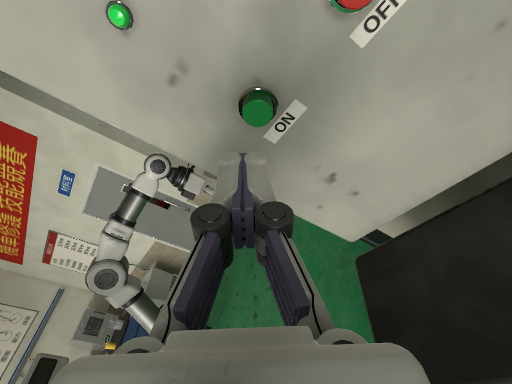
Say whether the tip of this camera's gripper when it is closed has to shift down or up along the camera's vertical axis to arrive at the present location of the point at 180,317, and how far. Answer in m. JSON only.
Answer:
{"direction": "down", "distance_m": 0.037}

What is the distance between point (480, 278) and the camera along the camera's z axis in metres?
0.23

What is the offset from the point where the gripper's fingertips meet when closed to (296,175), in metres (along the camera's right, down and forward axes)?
(0.044, -0.013, 0.114)

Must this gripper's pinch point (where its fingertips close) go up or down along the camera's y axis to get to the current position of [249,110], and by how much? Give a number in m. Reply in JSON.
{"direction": "up", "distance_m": 0.055}

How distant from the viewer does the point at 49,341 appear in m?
4.56

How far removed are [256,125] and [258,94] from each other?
2.1cm

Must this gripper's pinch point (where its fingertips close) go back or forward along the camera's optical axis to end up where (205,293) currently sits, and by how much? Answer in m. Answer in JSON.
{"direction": "back", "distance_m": 0.049}

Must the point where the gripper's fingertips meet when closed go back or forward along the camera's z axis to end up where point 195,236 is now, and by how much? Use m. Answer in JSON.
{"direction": "back", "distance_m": 0.035}

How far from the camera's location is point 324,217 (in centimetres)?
29.4

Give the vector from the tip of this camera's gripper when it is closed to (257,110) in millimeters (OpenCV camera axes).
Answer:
(7, -54, 53)

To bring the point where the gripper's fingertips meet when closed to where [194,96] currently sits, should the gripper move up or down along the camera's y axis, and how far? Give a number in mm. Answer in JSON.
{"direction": "up", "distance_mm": 67}

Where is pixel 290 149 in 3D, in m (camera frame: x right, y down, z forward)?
(0.029, -0.036, 0.229)

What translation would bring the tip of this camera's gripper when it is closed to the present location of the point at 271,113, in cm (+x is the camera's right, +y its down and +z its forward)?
(1.7, -5.3, 5.4)

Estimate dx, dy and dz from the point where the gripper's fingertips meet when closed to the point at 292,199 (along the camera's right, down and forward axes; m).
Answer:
(0.043, 0.010, 0.138)

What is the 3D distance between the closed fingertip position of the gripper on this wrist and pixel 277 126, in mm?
94

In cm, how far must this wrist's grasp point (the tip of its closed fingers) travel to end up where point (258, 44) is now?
9.7

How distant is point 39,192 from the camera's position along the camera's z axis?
3.27 meters

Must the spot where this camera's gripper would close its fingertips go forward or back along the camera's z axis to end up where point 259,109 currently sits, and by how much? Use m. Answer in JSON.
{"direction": "forward", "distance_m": 0.052}

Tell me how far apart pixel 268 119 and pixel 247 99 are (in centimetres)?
2.0

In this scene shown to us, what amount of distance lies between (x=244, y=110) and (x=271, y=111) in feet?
0.06
